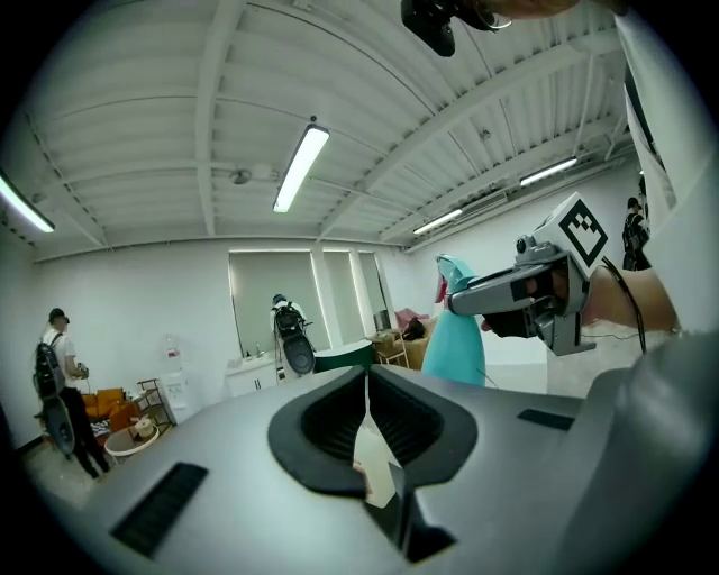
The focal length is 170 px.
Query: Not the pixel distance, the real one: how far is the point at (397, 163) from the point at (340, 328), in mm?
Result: 2970 mm
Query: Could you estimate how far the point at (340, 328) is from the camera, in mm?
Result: 3379 mm
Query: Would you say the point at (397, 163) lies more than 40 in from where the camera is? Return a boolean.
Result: true
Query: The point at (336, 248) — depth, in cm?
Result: 371.2 cm
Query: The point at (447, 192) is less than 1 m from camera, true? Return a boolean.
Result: false
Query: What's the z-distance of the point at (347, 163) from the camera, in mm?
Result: 1765 mm
